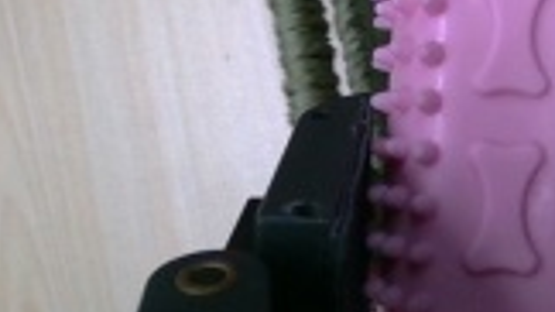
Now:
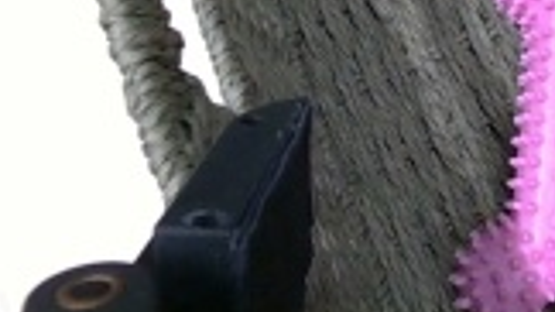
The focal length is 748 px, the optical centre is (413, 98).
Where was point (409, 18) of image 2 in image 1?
hidden
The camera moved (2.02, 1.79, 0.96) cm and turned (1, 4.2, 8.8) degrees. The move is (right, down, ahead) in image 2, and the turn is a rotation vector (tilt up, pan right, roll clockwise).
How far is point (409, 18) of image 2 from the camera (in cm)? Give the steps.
Same point in image 1: hidden, so can't triangulate
Depth ≈ 23.9 cm
